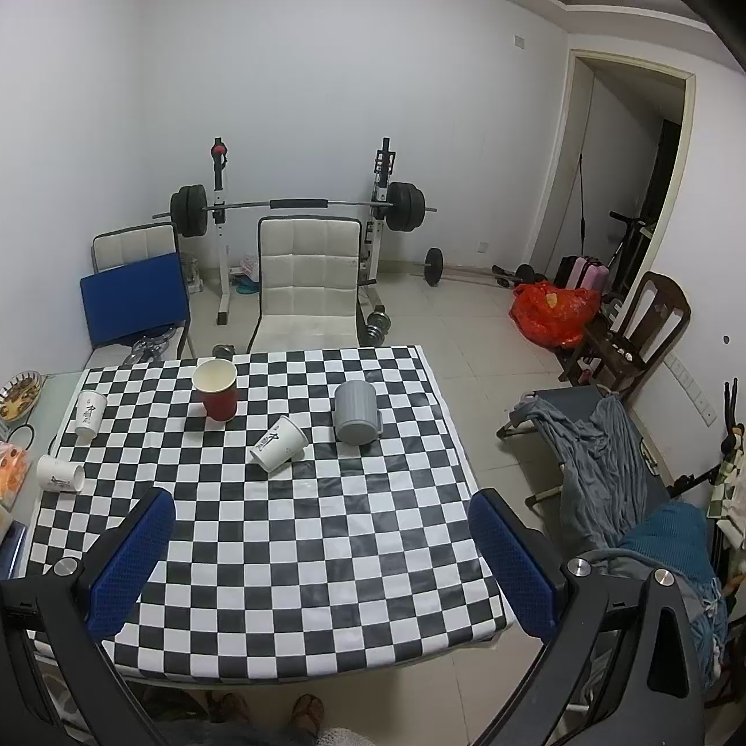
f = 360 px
If a box is put right beside the red cup at (216, 391) on its left-hand side in the picture, is it horizontally closer to the grey cup at (356, 414) than the red cup at (216, 391) is? No
If this image were split down the middle into two tiles, which tile would lack the red cup at (216, 391), left or right? Right
